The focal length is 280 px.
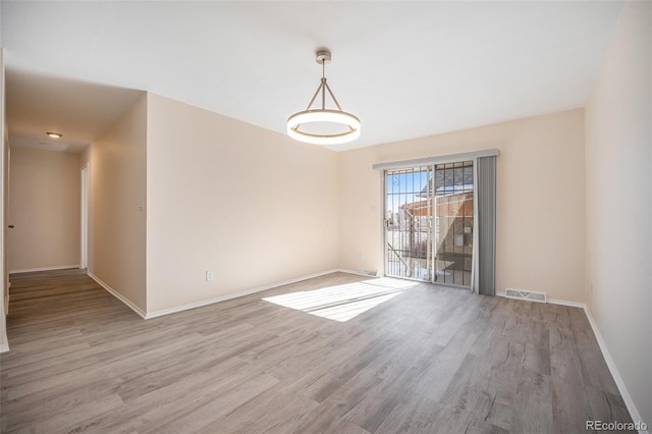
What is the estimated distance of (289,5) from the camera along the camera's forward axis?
6.48 feet

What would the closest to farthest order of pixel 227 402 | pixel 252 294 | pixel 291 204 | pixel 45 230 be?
pixel 227 402, pixel 252 294, pixel 291 204, pixel 45 230

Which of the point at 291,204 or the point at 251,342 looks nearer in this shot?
the point at 251,342

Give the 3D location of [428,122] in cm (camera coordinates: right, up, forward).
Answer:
(160, 147, 434)

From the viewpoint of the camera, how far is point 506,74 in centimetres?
290

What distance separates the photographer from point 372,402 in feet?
5.88

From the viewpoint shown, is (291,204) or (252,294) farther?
(291,204)

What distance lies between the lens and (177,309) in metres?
3.52

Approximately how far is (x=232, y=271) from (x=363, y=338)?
226 cm

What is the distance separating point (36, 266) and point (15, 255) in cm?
41

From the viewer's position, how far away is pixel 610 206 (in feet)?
7.71

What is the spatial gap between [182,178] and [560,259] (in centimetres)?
522

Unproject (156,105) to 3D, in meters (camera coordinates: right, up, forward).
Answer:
(-2.05, 1.35, 3.37)

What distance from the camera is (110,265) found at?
4395 millimetres

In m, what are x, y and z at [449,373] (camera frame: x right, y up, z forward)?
(0.95, -1.20, 2.13)

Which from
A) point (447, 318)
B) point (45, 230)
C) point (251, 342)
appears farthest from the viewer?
point (45, 230)

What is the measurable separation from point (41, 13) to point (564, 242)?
234 inches

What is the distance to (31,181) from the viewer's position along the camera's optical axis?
5.98 m

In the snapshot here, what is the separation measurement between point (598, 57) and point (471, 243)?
2813 millimetres

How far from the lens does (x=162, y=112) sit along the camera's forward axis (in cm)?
342

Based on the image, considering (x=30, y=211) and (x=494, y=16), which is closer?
(x=494, y=16)

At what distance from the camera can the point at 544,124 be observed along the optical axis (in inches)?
156

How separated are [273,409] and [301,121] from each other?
2.26m
